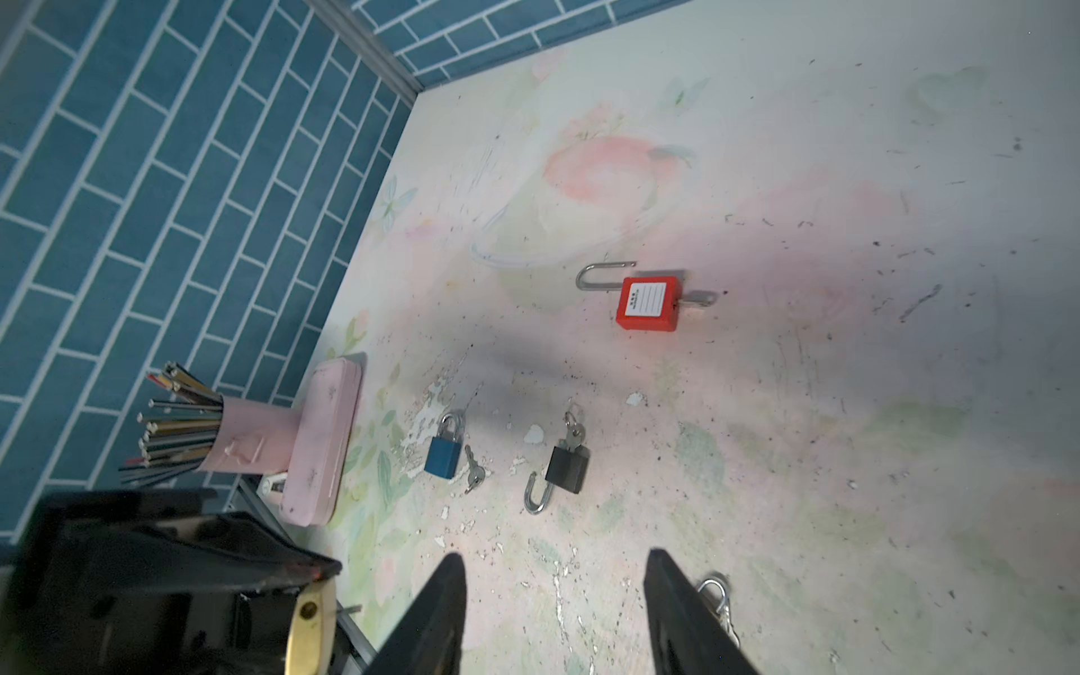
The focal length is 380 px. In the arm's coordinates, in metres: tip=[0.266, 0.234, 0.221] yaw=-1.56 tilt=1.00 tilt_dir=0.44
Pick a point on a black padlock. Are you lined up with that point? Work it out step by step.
Black padlock: at (566, 465)
Spot straight below the gripper: (715, 542)
Offset right in the picture: about -0.104 m
Offset up in the picture: about 0.053 m
Picture right, in the arm's axes = (cos(yaw), sin(yaw)) = (cos(-1.56), sin(-1.56)) = (0.011, -1.000)
Picture up, in the arm's axes = (-sin(yaw), cos(yaw)) = (1.000, 0.011)
Move = offset right * picture right + offset up * picture up = -0.104 * (0.011, -1.000) + 0.053 * (1.000, 0.011) = (0.052, 0.105) m
New position = tip + move = (0.266, 0.234) + (0.052, 0.105) = (0.318, 0.339) m
Length of the move = sqrt(0.052^2 + 0.105^2) = 0.117 m
Lined up (within 0.02 m)? 0.117 >= 0.02, so no
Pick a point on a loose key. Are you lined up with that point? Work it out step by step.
Loose key: at (473, 471)
Spot straight below the gripper: (715, 542)
Offset right in the picture: about -0.216 m
Offset up in the picture: about 0.058 m
Picture right, in the arm's axes = (cos(yaw), sin(yaw)) = (cos(-1.56), sin(-1.56)) = (0.011, -1.000)
Picture up, in the arm's axes = (-sin(yaw), cos(yaw)) = (1.000, 0.011)
Move = offset right * picture right + offset up * picture up = -0.216 * (0.011, -1.000) + 0.058 * (1.000, 0.011) = (0.056, 0.217) m
New position = tip + move = (0.266, 0.234) + (0.056, 0.217) = (0.322, 0.451) m
Length of the move = sqrt(0.056^2 + 0.217^2) = 0.224 m
Lined up (within 0.02 m)? 0.224 >= 0.02, so no
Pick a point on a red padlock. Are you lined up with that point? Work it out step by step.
Red padlock: at (648, 305)
Spot straight below the gripper: (715, 542)
Offset right in the picture: about -0.017 m
Offset up in the picture: about 0.163 m
Picture right, in the arm's axes = (cos(yaw), sin(yaw)) = (cos(-1.56), sin(-1.56)) = (0.011, -1.000)
Picture up, in the arm's axes = (-sin(yaw), cos(yaw)) = (1.000, 0.011)
Move = offset right * picture right + offset up * picture up = -0.017 * (0.011, -1.000) + 0.163 * (1.000, 0.011) = (0.163, 0.019) m
New position = tip + move = (0.266, 0.234) + (0.163, 0.019) = (0.429, 0.253) m
Length of the move = sqrt(0.163^2 + 0.019^2) = 0.164 m
Lined up (within 0.02 m)? 0.164 >= 0.02, so no
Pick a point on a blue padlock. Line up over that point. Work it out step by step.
Blue padlock: at (445, 451)
Spot straight below the gripper: (715, 542)
Offset right in the picture: about -0.247 m
Offset up in the picture: about 0.078 m
Picture right, in the arm's axes = (cos(yaw), sin(yaw)) = (cos(-1.56), sin(-1.56)) = (0.011, -1.000)
Picture up, in the arm's axes = (-sin(yaw), cos(yaw)) = (1.000, 0.011)
Move = offset right * picture right + offset up * picture up = -0.247 * (0.011, -1.000) + 0.078 * (1.000, 0.011) = (0.075, 0.248) m
New position = tip + move = (0.266, 0.234) + (0.075, 0.248) = (0.341, 0.482) m
Length of the move = sqrt(0.075^2 + 0.248^2) = 0.259 m
Lined up to begin with (within 0.02 m)? 0.259 >= 0.02, so no
